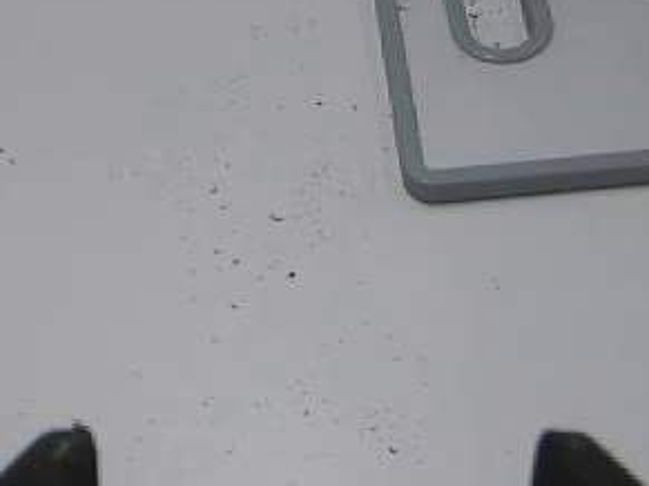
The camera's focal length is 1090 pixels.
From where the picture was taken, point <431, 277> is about 38 cm away.
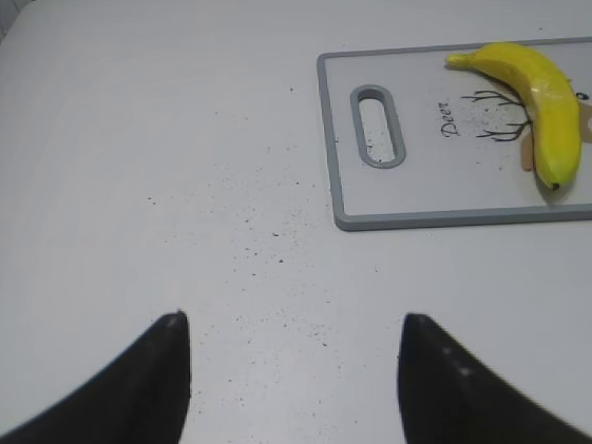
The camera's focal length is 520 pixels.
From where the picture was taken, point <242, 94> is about 51 cm away.
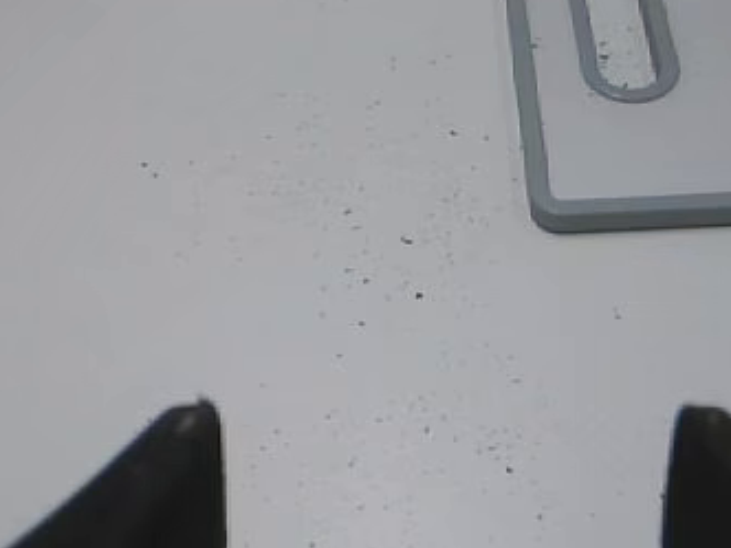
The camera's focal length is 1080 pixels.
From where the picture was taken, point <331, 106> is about 45 cm away.
